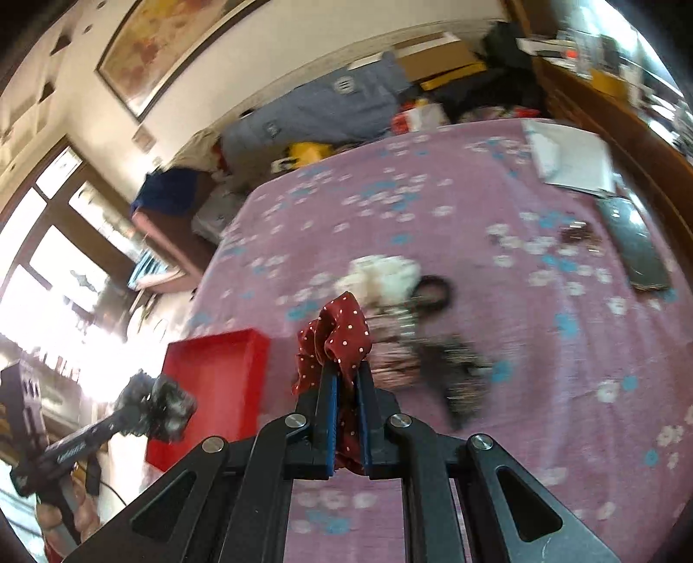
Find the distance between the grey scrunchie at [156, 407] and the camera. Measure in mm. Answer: 202
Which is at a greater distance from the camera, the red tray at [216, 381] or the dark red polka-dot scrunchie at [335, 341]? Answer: red tray
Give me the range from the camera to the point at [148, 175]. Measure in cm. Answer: 134.0
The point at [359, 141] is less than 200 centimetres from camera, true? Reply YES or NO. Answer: YES
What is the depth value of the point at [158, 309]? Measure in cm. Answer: 245.5
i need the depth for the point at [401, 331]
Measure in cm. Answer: 26.7
